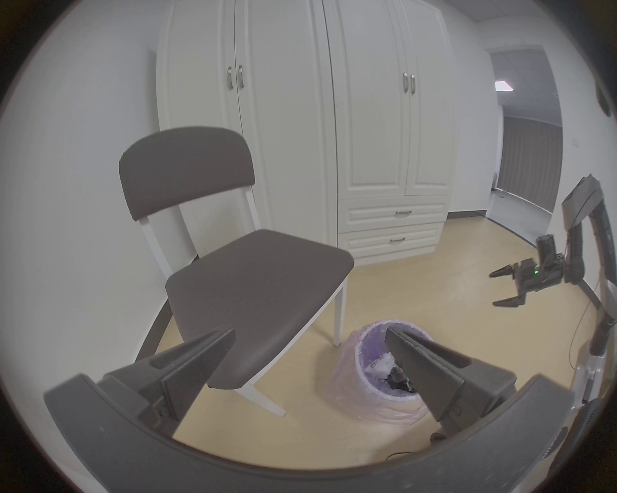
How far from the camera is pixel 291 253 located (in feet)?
1.37

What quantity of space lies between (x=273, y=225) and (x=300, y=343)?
562 millimetres

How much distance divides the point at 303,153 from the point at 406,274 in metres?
0.89

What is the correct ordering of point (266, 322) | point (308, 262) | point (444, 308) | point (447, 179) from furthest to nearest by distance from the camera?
1. point (447, 179)
2. point (444, 308)
3. point (308, 262)
4. point (266, 322)

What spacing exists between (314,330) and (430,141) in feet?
3.72

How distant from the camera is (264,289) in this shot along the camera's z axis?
0.31m

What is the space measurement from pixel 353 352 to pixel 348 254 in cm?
25.1

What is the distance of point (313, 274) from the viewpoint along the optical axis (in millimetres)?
341

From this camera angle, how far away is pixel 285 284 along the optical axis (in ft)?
1.06

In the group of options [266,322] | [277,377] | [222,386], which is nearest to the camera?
[222,386]

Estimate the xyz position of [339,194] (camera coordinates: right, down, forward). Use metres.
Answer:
(0.156, -0.257, 0.786)

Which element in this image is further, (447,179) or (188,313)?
(447,179)

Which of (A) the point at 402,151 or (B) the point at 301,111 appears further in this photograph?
(A) the point at 402,151

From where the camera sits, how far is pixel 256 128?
0.59 m

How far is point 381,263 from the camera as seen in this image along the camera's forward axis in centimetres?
105.8

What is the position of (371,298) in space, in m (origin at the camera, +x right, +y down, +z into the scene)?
(0.332, 0.264, 0.811)

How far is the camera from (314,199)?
78.4cm

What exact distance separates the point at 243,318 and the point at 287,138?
694 mm

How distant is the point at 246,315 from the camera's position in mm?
262

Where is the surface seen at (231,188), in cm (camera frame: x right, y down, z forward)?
(-24.0, -18.4, 47.6)

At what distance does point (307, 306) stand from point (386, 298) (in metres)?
0.69

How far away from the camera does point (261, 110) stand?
55.3 centimetres
